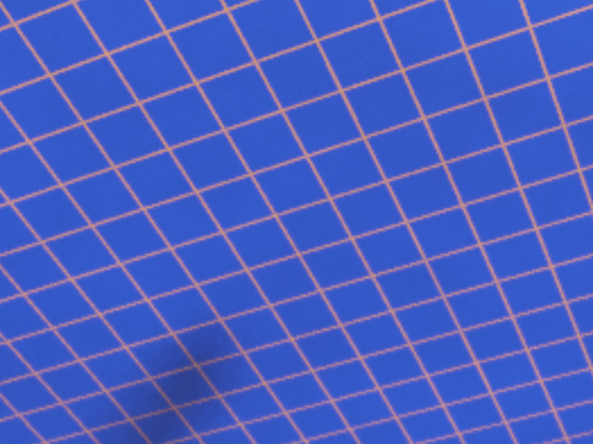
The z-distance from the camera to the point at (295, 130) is 24.4 cm.
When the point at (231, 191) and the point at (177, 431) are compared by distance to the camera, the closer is the point at (231, 191).
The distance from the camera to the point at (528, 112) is 24.0 cm.
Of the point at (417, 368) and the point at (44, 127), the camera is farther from the point at (417, 368).
